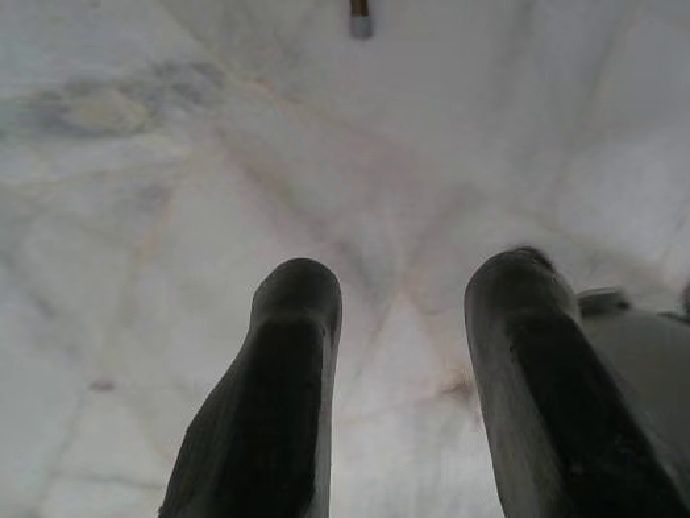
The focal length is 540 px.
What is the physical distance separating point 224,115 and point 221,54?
0.06 meters

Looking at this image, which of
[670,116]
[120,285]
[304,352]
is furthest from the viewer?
[120,285]

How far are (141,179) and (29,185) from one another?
13.2cm

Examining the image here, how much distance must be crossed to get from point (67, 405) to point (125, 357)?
94 mm

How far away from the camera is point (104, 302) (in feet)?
2.04

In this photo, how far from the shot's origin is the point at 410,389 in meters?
0.58

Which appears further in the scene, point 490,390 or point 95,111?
point 95,111

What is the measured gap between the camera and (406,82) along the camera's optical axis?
555 mm

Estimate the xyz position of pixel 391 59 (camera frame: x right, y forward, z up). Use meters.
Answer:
(0.049, 0.555, 0.206)

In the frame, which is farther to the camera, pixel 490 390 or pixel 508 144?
pixel 508 144

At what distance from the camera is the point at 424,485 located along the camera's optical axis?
0.60 metres

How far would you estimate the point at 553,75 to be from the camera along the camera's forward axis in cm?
54.0

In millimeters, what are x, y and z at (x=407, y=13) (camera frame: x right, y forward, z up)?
(64, 549, 251)

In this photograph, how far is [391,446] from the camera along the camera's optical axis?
594 millimetres

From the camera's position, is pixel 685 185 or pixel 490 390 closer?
pixel 490 390

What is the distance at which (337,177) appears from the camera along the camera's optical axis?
0.57 metres

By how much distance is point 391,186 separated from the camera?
1.857 ft

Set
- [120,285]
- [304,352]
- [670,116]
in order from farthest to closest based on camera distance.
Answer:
[120,285] > [670,116] > [304,352]

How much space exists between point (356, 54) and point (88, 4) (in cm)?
29.8

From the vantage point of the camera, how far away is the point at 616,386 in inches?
2.51

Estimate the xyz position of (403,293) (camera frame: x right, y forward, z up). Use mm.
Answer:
(63, 574, -36)

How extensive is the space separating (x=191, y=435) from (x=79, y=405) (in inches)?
25.85

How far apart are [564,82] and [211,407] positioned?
565mm
